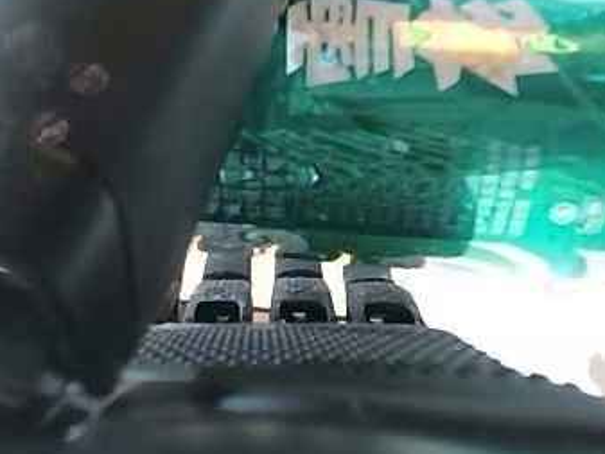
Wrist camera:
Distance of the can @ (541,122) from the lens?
9.2 centimetres
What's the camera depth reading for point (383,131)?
9.1 centimetres
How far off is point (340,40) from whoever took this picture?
9.0 centimetres
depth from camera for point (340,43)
9.0 centimetres
